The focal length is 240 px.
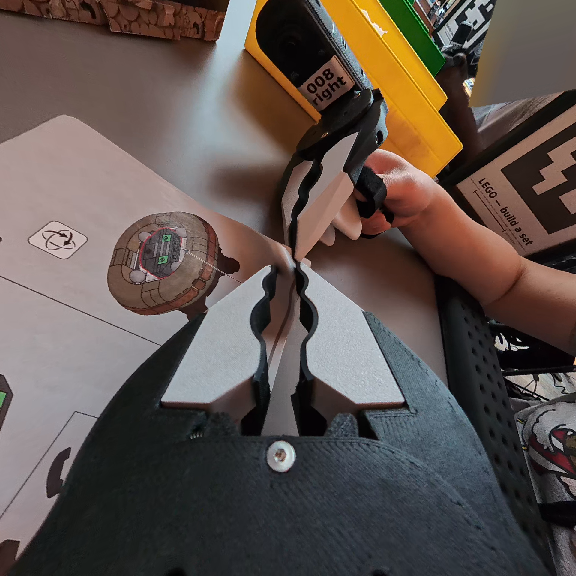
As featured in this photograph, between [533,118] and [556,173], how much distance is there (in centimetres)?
10.0

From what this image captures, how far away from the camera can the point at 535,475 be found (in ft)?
0.89

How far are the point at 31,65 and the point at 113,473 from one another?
0.715ft

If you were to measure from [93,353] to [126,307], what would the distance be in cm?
2.4

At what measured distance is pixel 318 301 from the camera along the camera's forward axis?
10.2 cm

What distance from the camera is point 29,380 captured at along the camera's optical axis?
9.1 centimetres

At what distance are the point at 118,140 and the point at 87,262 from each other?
0.286 ft

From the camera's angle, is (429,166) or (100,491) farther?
(429,166)

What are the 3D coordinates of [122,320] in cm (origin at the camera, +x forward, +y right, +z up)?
(11.6, -8.0, -1.6)

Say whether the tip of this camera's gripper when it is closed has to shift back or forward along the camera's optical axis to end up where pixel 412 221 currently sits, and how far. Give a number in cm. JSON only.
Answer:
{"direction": "forward", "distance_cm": 12.8}

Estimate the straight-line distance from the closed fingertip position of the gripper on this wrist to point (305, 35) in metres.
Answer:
0.16

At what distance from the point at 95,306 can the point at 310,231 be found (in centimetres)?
12.1

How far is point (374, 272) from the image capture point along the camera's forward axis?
0.27 m

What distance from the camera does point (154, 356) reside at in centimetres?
7.7

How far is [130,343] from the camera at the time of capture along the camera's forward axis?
4.50 inches

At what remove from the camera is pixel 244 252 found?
0.563 ft

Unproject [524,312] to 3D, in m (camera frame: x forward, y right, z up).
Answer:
(0.326, 0.319, -0.033)

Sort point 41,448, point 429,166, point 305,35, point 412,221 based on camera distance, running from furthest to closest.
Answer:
point 429,166 > point 412,221 > point 305,35 > point 41,448

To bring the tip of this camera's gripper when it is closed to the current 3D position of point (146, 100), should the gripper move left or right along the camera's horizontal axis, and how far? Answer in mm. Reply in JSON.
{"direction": "left", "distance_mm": 102}

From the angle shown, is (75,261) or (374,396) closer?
(374,396)

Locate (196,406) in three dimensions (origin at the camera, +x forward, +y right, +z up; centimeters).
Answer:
(6.4, -2.4, -3.1)

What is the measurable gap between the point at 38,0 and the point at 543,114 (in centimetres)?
61.8

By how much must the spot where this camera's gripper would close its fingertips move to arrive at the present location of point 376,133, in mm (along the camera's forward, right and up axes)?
(8, 59, 88)

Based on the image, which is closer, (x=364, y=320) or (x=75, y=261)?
(x=364, y=320)

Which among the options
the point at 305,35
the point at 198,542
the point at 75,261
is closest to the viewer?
the point at 198,542

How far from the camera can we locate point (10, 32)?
5.47 inches

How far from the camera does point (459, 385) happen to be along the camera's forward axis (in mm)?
256
